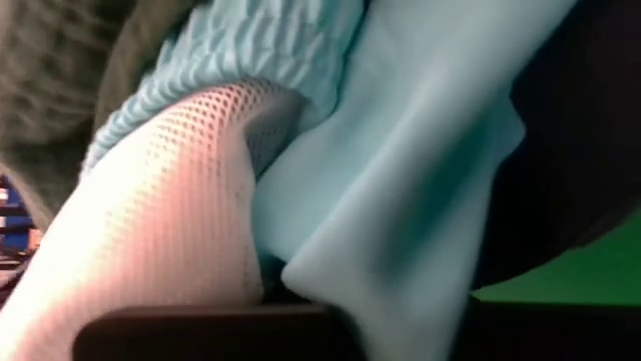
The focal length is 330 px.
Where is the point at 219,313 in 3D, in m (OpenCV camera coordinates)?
(-0.011, 0.014, 0.035)

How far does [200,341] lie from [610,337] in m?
0.046

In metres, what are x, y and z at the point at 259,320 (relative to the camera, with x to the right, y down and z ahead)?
(-0.007, 0.015, 0.035)

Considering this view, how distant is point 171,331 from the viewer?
0.035m

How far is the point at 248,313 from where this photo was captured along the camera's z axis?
34 millimetres

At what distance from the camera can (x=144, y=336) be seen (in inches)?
1.39

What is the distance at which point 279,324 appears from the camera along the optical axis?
0.035 m

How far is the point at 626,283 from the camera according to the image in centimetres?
11.4

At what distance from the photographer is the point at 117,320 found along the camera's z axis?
1.37 inches

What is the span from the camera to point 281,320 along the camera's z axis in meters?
0.035

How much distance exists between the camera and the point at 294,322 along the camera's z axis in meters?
0.035

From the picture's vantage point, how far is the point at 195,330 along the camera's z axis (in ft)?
0.115

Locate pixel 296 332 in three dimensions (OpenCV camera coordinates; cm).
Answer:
(-0.3, 1.6, 3.5)
